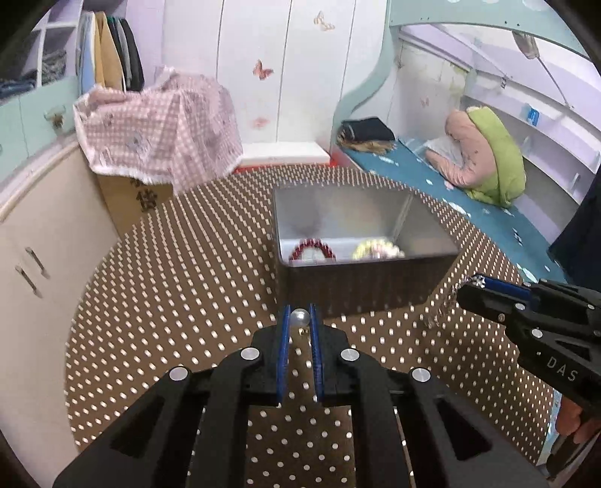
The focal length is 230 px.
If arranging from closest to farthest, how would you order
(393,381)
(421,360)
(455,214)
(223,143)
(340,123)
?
(393,381)
(421,360)
(455,214)
(223,143)
(340,123)

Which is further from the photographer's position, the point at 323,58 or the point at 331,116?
the point at 331,116

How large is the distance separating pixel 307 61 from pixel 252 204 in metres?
1.386

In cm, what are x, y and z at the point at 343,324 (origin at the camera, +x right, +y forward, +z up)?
(3.4, 18.3, -5.9)

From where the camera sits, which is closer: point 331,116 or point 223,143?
point 223,143

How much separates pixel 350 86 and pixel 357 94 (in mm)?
72

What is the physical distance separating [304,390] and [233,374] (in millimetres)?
100

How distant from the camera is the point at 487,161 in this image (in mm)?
948

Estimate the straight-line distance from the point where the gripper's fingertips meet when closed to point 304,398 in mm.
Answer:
66

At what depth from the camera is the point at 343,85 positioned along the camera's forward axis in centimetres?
124.7

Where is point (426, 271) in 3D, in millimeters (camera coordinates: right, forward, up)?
(95, 160, -15)

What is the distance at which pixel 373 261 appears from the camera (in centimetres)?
14.1

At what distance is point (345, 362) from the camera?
0.230 ft

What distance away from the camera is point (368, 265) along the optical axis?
0.468 ft

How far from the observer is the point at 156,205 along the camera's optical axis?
2.646 feet

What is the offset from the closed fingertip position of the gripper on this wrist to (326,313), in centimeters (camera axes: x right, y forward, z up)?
(2.0, 4.8, -1.4)

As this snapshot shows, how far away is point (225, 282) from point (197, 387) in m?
0.148

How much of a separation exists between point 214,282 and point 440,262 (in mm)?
193

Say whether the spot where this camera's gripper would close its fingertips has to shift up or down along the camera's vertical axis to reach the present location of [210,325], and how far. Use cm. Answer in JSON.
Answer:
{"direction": "down", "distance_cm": 2.5}

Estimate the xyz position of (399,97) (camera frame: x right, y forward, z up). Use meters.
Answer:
(0.721, 1.333, 1.144)

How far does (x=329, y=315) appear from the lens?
18.1 cm

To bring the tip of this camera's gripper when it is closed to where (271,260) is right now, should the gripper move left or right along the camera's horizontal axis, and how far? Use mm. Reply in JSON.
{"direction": "left", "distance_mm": 30}

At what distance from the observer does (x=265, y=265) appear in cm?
22.4

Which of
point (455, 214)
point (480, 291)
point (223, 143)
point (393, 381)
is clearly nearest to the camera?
point (393, 381)

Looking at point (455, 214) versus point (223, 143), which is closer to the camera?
point (455, 214)

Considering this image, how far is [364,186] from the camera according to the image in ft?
0.694
